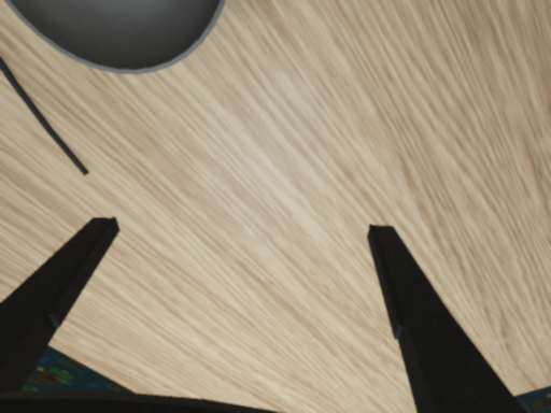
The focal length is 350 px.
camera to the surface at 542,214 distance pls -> 0.334m
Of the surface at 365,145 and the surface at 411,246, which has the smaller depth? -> the surface at 365,145
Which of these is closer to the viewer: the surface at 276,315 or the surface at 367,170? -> the surface at 367,170
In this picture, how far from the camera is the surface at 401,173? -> 0.312m
